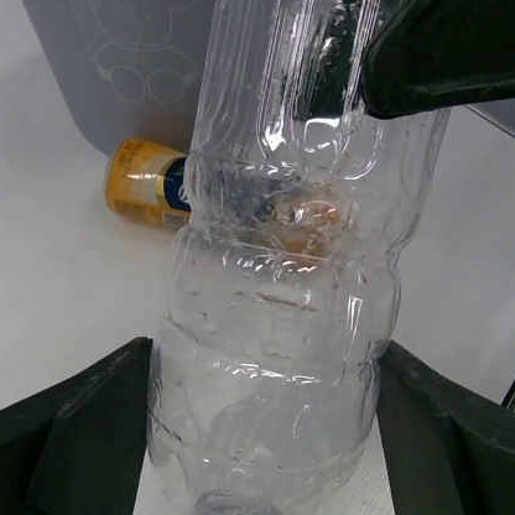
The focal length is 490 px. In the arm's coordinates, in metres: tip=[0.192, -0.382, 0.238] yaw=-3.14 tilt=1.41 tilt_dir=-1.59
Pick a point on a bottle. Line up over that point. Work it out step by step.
Bottle: at (305, 187)
Where the gripper would land: (266, 349)
Error right in the image: about 0.003 m
Error up in the image: about 0.019 m
Image right, in the arm's axes = (cos(yaw), sin(yaw)) = (cos(-3.14), sin(-3.14)) = (-1.000, -0.002)
Image up, in the arm's axes = (-sin(yaw), cos(yaw)) = (0.002, -1.000)
Move = error right * image right + error up * image up = 0.003 * (-1.000, -0.002) + 0.019 * (0.002, -1.000) = (-0.003, -0.019) m
New position = tip + move = (0.192, -0.382) + (-0.003, -0.019) = (0.189, -0.401) m
Distance to move = sqrt((-0.003)^2 + (-0.019)^2) = 0.019 m
Lined up before moving (within 0.02 m)? 0.019 < 0.02, so yes
